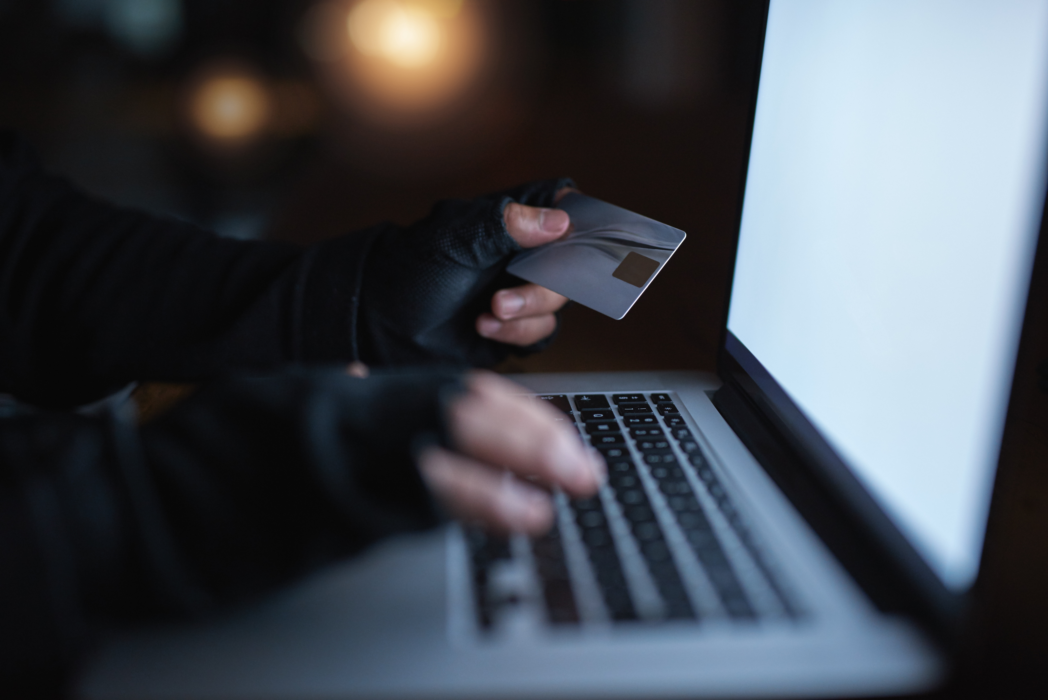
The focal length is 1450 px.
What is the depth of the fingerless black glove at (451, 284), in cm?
76.5
